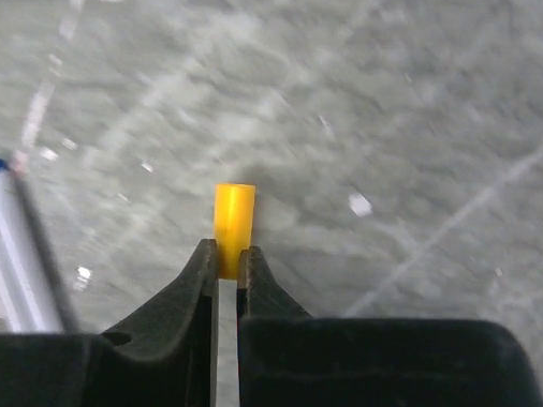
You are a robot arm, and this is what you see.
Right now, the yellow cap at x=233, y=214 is 0.6 in from the gripper tips.
